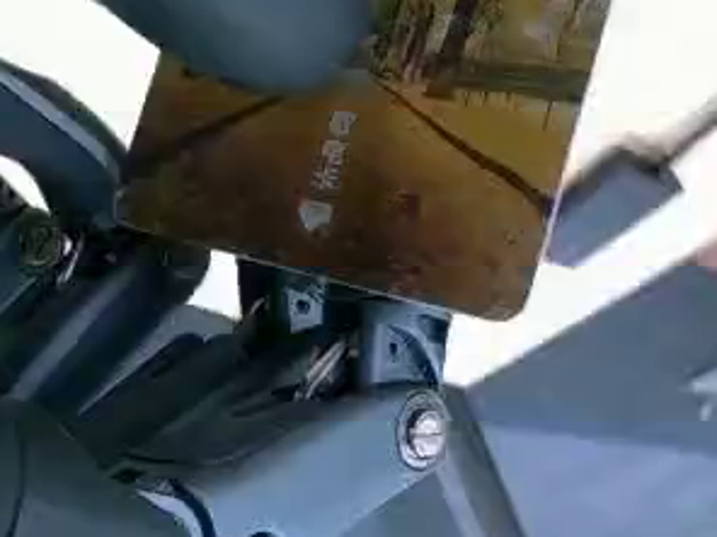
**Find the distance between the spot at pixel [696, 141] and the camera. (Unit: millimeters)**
It's roughly 479 millimeters from the lens.

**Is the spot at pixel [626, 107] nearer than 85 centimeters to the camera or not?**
Yep

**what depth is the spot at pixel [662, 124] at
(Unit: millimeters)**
Roughly 460 millimeters.

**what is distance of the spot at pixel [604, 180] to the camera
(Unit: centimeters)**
About 46.5 centimeters from the camera.

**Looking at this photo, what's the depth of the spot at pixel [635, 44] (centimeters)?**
I'd say 39.9 centimeters.

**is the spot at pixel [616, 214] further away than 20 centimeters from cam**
Yep

